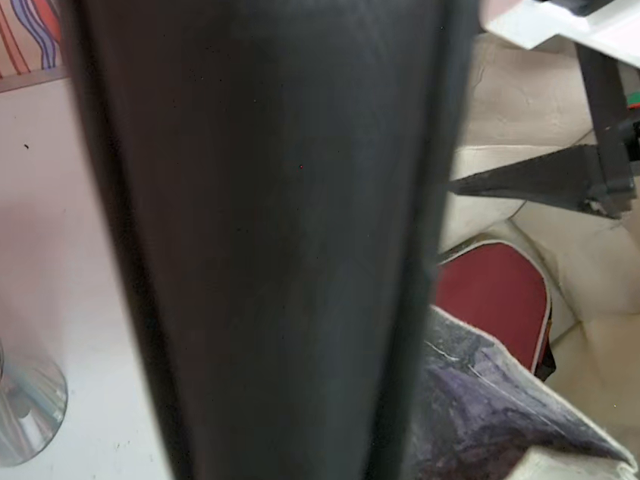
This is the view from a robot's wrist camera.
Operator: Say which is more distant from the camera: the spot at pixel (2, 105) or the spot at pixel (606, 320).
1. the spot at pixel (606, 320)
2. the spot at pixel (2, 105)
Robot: 2.
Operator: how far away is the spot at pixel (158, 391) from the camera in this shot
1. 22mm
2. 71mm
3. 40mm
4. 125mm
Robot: 2.
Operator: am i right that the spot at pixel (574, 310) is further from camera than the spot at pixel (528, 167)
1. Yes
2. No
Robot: 1.
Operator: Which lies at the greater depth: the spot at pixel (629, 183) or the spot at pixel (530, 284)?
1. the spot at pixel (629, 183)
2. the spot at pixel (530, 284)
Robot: 2.
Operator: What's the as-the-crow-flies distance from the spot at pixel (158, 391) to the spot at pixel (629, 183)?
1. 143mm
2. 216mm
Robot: 2.
